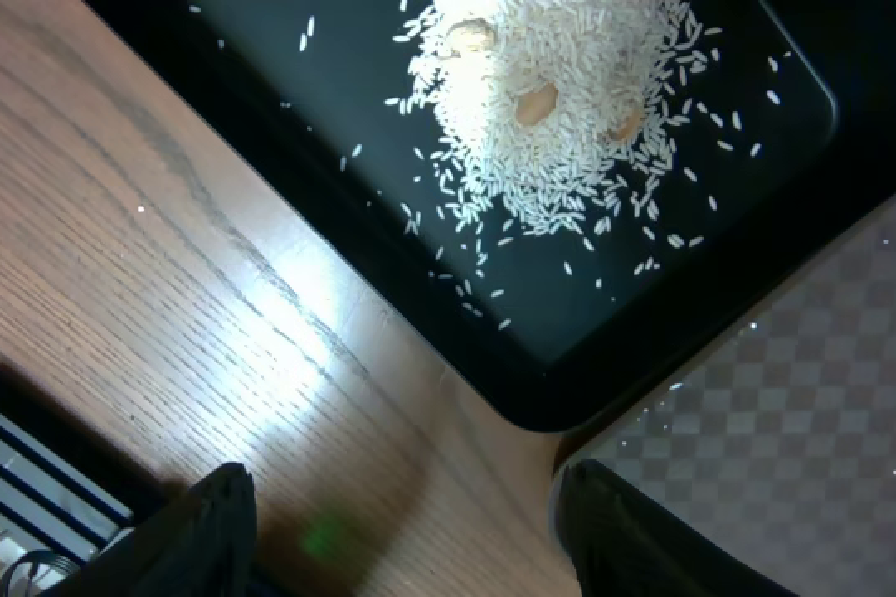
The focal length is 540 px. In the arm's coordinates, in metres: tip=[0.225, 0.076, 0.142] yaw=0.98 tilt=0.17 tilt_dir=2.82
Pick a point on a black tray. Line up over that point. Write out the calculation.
Black tray: pixel (593, 342)
Where the gripper would land: (417, 278)
Offset right in the image ≈ 0.079 m
Offset up in the image ≈ -0.026 m
Image right, in the arm's axes = (cos(yaw), sin(yaw)) = (cos(0.98), sin(0.98)) = (0.557, 0.830)
Image up, in the arm's axes = (-sin(yaw), cos(yaw)) = (-0.830, 0.557)
Move = offset right × image right + offset up × image up = 0.079 × (0.557, 0.830) + (-0.026) × (-0.830, 0.557) = (0.066, 0.051) m
Target = tip + move = (0.225, 0.076) + (0.066, 0.051) = (0.291, 0.127) m
Distance to move = √(0.066² + 0.051²) = 0.083 m
Already lined up (within 0.02 m)? 0.083 ≥ 0.02, so no
